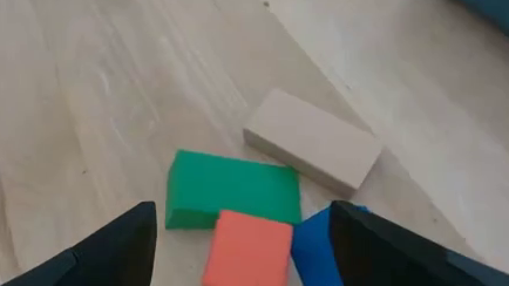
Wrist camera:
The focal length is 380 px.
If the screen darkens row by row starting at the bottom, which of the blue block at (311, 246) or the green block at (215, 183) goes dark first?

The blue block

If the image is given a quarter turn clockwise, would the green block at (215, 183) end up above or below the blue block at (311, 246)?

Above

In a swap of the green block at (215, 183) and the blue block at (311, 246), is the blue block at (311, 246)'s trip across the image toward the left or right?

Left

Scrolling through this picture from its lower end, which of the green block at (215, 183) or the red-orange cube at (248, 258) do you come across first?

The red-orange cube

